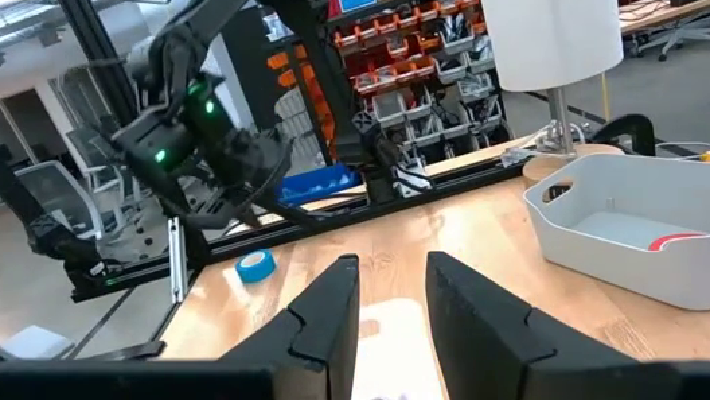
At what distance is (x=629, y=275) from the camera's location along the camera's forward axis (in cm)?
42.0

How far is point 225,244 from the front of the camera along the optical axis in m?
0.839

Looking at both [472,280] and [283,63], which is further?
[283,63]

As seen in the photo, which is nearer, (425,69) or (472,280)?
(472,280)

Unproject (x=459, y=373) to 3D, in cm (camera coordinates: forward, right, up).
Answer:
(8.3, 2.0, -3.3)

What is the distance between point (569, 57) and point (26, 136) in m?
5.604

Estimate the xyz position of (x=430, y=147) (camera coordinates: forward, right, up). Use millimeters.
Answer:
(2449, 425, 295)

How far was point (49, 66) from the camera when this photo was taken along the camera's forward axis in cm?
456.3

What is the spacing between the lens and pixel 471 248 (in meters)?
0.589

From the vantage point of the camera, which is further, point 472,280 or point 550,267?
point 550,267

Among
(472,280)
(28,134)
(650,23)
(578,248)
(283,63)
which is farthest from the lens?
(28,134)

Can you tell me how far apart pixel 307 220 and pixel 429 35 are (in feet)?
6.156

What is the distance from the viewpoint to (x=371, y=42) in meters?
2.327

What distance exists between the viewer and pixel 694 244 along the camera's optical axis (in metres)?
0.355

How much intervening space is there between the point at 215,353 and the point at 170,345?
9.6 cm

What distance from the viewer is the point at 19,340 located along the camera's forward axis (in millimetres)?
1123

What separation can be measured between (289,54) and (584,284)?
266.4 cm

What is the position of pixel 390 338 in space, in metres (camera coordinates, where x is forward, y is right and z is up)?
(0.405, 0.033, -0.128)

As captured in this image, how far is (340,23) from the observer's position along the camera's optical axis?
2333mm

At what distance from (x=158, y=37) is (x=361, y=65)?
205.1cm

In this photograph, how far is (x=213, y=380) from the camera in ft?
0.113

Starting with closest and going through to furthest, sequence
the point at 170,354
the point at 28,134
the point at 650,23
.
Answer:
1. the point at 170,354
2. the point at 650,23
3. the point at 28,134

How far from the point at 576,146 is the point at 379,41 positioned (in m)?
1.825
